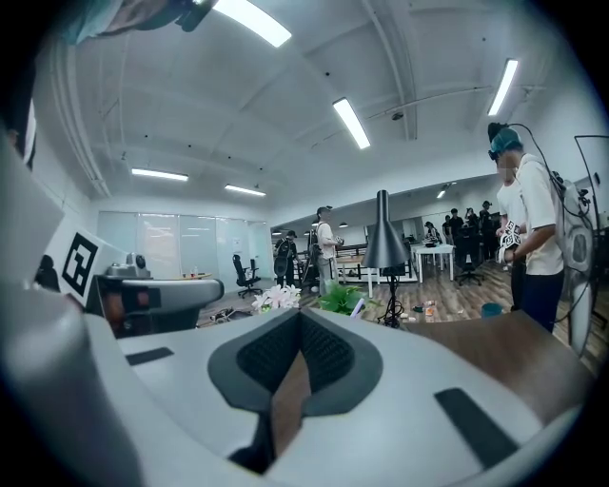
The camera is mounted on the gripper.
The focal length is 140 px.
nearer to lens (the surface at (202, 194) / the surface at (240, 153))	surface at (240, 153)
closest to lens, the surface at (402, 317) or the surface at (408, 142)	surface at (402, 317)
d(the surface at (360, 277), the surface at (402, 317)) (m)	1.87
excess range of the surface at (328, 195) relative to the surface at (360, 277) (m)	0.59
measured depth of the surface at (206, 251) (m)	3.70
